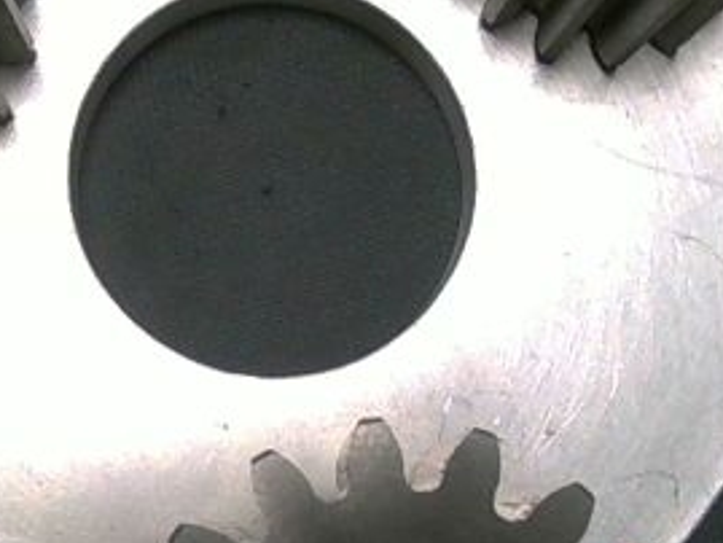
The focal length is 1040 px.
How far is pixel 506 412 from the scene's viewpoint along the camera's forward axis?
127 millimetres

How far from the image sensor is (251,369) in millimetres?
129

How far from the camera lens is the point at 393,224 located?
134mm

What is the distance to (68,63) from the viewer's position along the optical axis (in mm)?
126

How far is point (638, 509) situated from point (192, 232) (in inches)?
2.57

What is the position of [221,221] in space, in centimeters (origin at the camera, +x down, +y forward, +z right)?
(-0.6, 13.2, -1.8)

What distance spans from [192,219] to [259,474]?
6.0cm

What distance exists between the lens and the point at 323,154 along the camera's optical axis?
134 millimetres

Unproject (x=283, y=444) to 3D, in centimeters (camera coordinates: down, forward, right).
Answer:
(2.1, 12.3, -1.0)

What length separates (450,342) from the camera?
0.417 ft

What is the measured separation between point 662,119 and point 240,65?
5.4 cm

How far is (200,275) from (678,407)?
62 millimetres

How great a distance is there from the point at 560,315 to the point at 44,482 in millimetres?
66

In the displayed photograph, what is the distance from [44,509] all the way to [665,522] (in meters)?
0.075

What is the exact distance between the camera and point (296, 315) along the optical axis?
0.131 metres

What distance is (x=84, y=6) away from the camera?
12.7 centimetres

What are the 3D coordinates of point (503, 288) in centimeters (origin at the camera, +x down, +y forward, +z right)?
(0.2, 12.9, 1.7)

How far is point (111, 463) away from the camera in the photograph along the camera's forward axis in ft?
0.396
